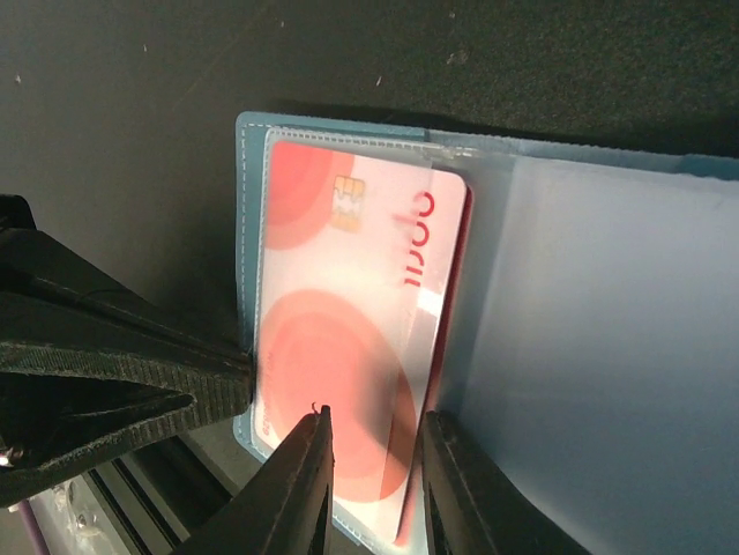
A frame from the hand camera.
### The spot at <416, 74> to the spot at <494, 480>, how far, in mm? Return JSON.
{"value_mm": 77}

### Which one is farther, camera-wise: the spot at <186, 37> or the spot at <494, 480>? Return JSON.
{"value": "spot at <186, 37>"}

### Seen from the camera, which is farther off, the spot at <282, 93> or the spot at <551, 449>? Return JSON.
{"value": "spot at <282, 93>"}

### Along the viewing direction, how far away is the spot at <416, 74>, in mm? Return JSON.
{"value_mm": 94}

